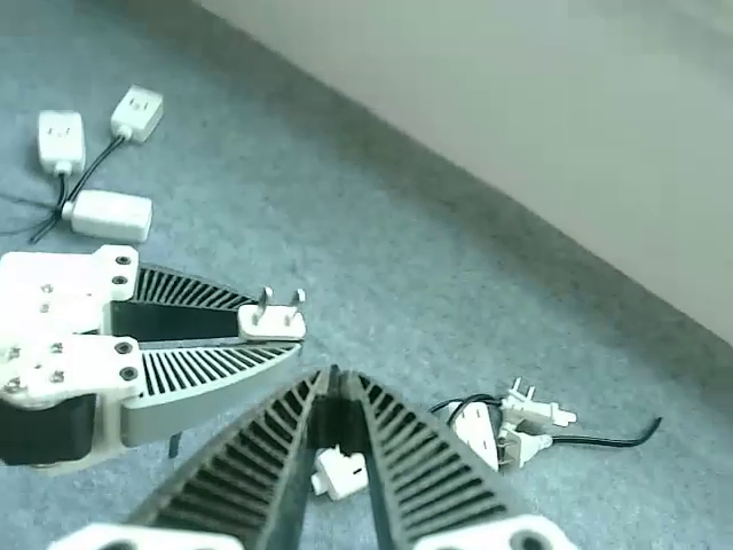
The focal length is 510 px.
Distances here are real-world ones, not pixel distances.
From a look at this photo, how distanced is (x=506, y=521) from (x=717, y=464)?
44.8 centimetres

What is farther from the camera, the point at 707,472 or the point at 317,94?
the point at 317,94

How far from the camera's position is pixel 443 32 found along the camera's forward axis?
19.88 inches

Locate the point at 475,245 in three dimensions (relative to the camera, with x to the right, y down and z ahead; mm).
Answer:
(88, -27, 470)

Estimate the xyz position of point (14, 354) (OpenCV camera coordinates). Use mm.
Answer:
(-101, 22, 143)

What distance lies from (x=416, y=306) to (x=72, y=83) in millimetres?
343

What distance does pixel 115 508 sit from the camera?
276 mm

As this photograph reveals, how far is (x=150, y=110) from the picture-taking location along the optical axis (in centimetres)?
43.2

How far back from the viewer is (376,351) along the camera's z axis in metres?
0.376

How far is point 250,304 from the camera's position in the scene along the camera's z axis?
0.203m

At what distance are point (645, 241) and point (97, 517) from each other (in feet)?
1.662

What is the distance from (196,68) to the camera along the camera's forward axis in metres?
0.493

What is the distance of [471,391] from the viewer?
383 mm

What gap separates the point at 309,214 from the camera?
0.430m

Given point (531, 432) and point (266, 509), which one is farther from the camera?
point (531, 432)

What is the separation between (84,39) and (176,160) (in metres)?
0.167

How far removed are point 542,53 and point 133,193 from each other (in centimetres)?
36.7

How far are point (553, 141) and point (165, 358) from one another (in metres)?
0.446

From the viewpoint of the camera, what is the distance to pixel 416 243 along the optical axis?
44.9 centimetres

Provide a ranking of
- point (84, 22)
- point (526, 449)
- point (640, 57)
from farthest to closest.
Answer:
point (84, 22)
point (640, 57)
point (526, 449)

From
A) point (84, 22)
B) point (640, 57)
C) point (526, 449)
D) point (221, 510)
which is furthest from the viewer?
point (84, 22)

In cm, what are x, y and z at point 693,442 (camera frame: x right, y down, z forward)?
(25.7, 13.7, 42.3)

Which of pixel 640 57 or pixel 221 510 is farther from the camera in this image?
pixel 640 57
